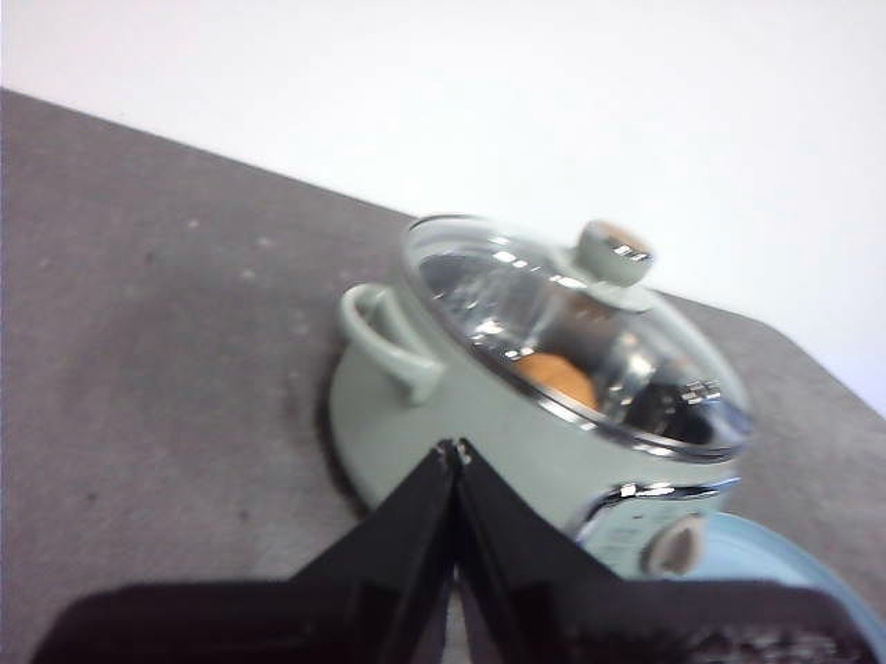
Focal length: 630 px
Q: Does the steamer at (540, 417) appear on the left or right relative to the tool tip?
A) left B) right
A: B)
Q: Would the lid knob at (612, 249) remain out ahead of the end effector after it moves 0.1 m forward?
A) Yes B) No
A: A)
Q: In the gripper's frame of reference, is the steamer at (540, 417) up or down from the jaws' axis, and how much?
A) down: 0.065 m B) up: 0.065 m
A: A)
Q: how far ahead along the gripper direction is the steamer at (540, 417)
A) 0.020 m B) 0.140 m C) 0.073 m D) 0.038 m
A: B)
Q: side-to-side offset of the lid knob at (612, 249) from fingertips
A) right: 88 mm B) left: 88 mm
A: A)
